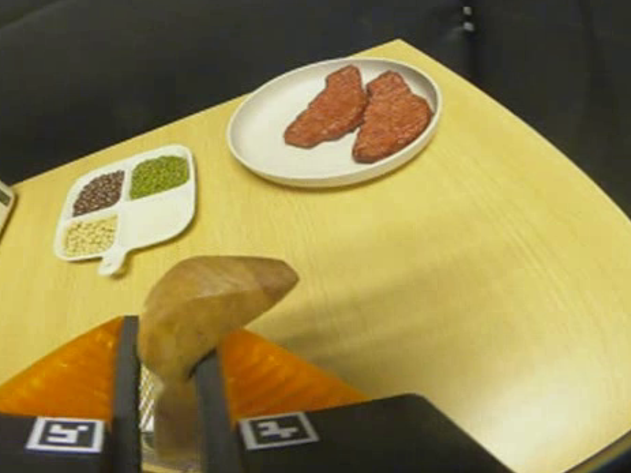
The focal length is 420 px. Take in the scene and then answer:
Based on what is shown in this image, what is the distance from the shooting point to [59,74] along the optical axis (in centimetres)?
43.1

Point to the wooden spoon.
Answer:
[209,310]

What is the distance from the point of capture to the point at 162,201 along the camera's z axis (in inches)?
13.38

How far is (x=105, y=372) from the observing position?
99 mm

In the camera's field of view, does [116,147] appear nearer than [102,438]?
No

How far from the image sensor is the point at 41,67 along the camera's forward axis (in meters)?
0.412

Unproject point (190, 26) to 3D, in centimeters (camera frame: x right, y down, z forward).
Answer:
(-14.4, -30.8, 45.4)

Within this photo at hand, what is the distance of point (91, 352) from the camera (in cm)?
10.8

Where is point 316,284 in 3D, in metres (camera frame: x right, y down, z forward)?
(0.002, 0.035, 0.270)

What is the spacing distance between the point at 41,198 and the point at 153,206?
0.657 feet

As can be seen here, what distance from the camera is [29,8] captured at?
0.339 meters

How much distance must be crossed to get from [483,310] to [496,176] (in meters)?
0.119

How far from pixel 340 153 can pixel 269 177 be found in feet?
0.218

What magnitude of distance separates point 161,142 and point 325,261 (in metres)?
0.263

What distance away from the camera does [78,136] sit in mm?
524

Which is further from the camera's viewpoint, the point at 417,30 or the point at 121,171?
the point at 417,30

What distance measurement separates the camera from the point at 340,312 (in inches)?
9.96

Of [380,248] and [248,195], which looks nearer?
[380,248]
